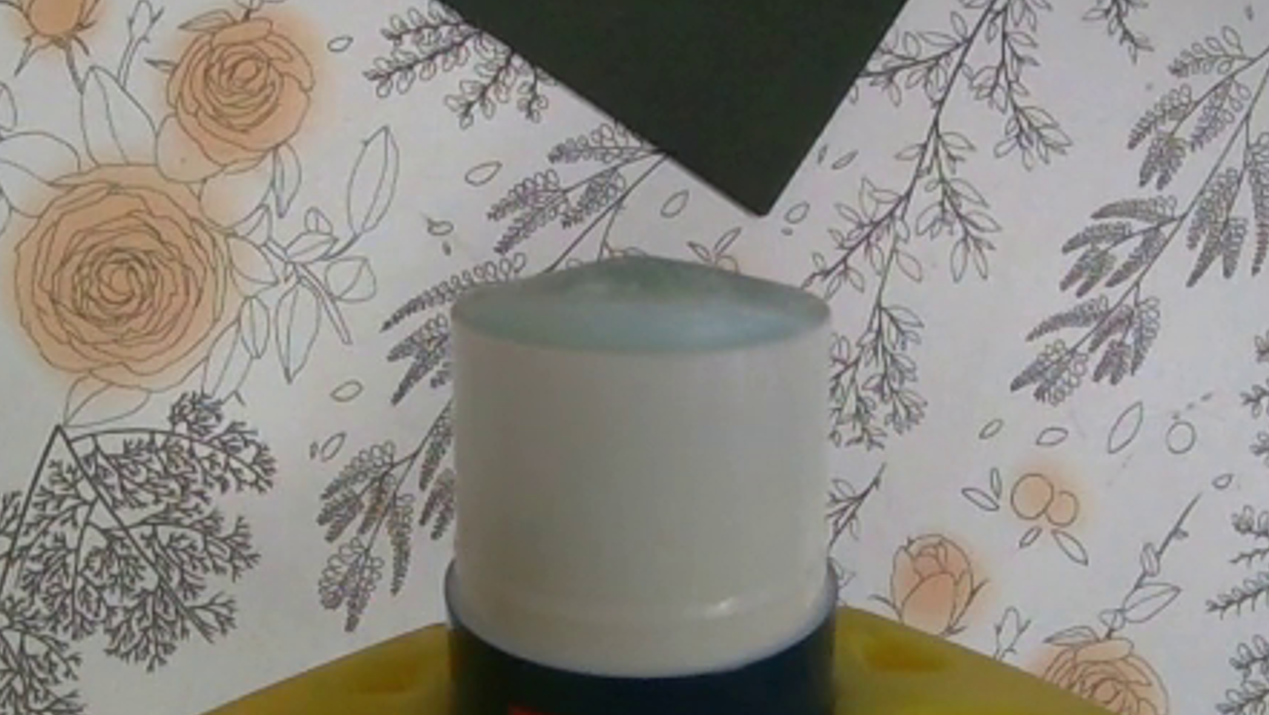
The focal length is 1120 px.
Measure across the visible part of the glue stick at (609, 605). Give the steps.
True span ≈ 2.4 cm
Opposite edges: (449, 605), (834, 605)
Apparent span = 834 - 449 = 385 px
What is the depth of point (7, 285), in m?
0.204
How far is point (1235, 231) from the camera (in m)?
0.221
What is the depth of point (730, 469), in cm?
6.2
